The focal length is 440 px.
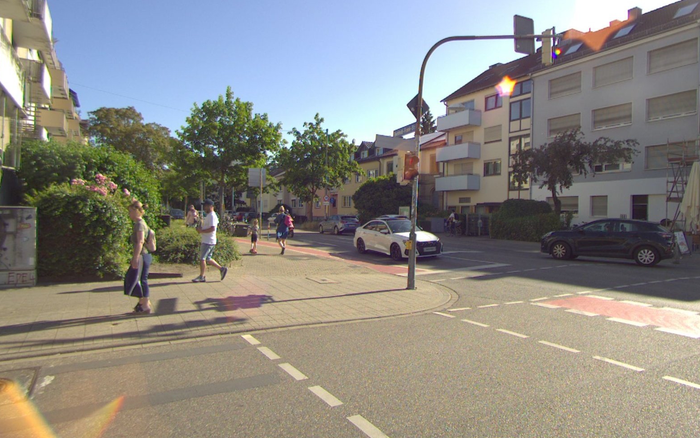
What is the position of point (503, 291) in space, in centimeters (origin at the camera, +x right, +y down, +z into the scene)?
(318, 143, 914)

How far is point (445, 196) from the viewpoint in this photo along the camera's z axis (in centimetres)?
4276

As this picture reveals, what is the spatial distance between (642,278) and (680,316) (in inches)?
165

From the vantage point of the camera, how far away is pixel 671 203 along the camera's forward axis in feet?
84.3

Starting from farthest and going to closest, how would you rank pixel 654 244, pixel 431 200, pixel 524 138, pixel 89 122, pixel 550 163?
pixel 89 122 > pixel 431 200 > pixel 524 138 > pixel 550 163 > pixel 654 244

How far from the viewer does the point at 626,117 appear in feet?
92.3

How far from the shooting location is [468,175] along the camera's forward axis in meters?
38.6

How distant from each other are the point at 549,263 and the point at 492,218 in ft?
49.9

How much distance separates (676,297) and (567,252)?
302 inches

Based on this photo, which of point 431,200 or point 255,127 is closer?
point 255,127

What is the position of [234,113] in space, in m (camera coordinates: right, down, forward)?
(-8.25, -7.27, 31.70)

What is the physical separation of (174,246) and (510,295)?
25.9 feet

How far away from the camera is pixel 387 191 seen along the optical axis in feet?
132

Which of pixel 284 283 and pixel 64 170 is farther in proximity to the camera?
pixel 64 170

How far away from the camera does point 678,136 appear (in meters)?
25.3

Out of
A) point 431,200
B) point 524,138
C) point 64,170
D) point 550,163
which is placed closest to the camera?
point 64,170

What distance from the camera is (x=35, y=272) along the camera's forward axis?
27.8 feet

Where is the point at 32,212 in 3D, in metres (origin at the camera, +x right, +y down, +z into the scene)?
(-5.95, -0.13, 8.33)

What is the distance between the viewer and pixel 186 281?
8.81m

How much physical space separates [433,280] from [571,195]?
25.1 m

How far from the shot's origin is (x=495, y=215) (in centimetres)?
2774

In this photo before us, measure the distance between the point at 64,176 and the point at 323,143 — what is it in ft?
110

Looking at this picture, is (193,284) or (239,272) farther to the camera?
(239,272)
